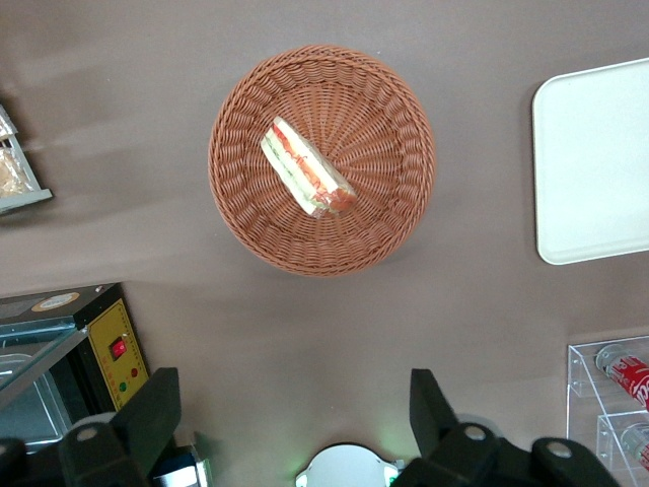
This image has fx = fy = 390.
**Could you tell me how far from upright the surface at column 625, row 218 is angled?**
90°

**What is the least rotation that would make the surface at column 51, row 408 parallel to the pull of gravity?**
83°

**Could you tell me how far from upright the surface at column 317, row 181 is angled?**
48°

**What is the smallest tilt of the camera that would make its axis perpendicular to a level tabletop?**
17°

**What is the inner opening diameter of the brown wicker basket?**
27.3cm

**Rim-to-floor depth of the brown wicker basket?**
4.4cm

